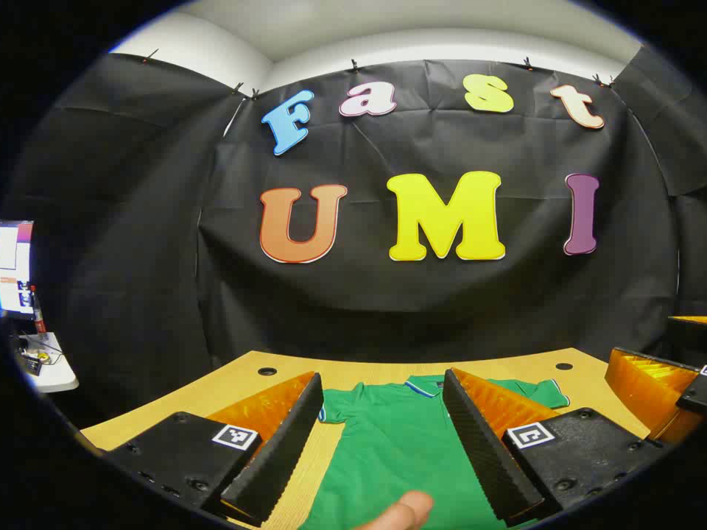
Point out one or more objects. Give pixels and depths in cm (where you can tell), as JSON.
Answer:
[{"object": "lit screen", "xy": [14, 265]}, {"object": "tan wooden table", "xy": [379, 368]}, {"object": "small white shelf", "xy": [51, 368]}, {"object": "black cloth wall", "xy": [423, 294], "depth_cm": 67.8}]

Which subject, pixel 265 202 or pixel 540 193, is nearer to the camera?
pixel 540 193

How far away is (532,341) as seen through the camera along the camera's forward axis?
1.978 ft

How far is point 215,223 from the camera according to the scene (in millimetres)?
794

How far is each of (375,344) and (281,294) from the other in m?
0.36

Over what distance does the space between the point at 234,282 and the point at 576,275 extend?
1232 millimetres

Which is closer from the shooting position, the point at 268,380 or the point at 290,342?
the point at 268,380

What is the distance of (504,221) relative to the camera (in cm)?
60.8

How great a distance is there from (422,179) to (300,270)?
505 mm

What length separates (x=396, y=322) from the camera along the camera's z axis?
0.70 metres

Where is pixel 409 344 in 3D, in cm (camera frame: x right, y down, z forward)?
(17.2, 28.6, 69.5)

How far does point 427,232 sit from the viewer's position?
67.2 centimetres

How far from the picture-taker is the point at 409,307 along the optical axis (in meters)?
0.69

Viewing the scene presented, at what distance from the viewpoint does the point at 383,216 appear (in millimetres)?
707

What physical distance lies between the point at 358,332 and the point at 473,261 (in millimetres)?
437

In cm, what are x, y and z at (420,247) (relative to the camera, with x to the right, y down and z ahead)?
(19.7, -5.9, 67.9)

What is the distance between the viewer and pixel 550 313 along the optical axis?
58.3 cm
